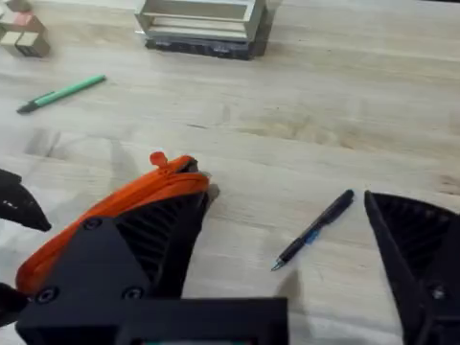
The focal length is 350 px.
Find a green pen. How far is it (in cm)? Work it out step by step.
Location: (61, 92)
Edges: (17, 111), (105, 74)
Apparent size = √((105 − 17)² + (111 − 74)²) = 95 px
True size ≈ 14.7 cm
Depth = focal length × true size / apparent size = 350 × 14.7 / 95 = 54.2 cm
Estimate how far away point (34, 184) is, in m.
0.508
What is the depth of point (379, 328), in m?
0.395
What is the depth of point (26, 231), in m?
0.477
